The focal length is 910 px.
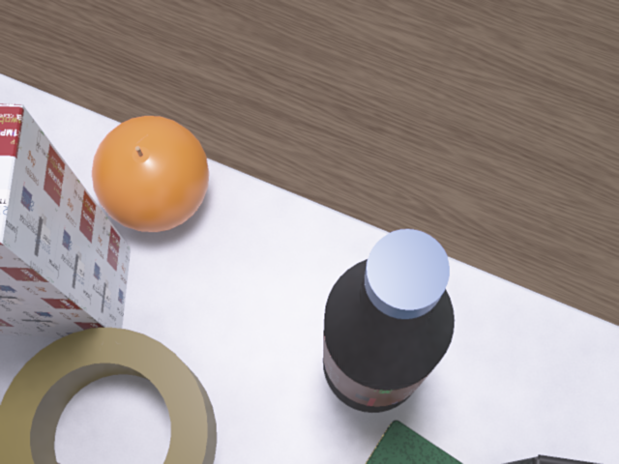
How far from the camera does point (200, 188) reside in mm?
541

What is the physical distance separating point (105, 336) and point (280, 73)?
1157 millimetres

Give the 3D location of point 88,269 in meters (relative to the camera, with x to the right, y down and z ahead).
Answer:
(-0.115, 0.019, 0.473)

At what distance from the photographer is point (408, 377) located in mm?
407

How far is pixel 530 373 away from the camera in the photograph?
54.8 cm

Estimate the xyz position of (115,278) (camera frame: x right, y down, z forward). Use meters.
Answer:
(-0.114, 0.027, 0.534)

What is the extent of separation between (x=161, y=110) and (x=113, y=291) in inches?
43.33

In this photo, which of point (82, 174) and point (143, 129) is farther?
point (82, 174)

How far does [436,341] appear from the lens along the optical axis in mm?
397

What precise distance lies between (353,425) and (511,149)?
3.626 ft

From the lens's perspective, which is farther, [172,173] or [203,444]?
[172,173]

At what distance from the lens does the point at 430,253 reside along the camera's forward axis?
331 millimetres

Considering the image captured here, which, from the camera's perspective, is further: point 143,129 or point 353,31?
point 353,31

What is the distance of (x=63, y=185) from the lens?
1.387 ft

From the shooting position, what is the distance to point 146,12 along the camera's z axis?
164.9 cm

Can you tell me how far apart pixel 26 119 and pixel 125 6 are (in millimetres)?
1352

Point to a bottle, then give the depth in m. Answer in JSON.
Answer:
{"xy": [388, 322], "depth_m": 0.354}

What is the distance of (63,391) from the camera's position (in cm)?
52.1
